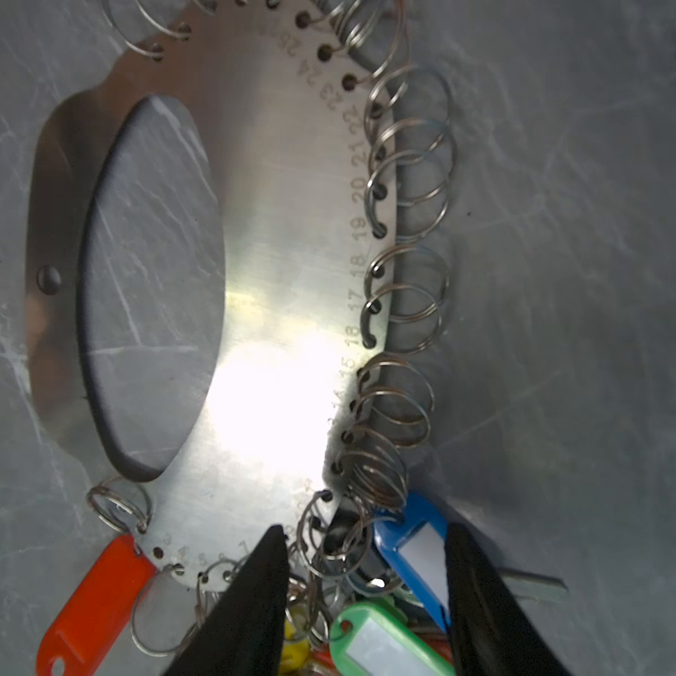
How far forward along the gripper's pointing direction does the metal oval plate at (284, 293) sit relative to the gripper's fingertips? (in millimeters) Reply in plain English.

The along-axis distance from the fingertips to the metal oval plate at (284, 293) works out to 46 mm.

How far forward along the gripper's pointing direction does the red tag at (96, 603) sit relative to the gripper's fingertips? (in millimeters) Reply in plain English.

The along-axis distance from the fingertips to the red tag at (96, 603) works out to 13 mm.

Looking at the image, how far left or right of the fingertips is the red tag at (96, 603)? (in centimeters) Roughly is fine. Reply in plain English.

With respect to the gripper tips, the lateral displacement of the red tag at (96, 603) is 9 cm left.

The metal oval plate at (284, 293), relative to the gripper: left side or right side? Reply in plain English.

In the photo, the metal oval plate at (284, 293) is found to the left of the gripper.

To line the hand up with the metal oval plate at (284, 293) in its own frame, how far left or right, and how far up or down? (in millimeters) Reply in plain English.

In gripper coordinates, pointing the fingers straight at the metal oval plate at (284, 293) calls for a shift of 23 mm left and 44 mm up.

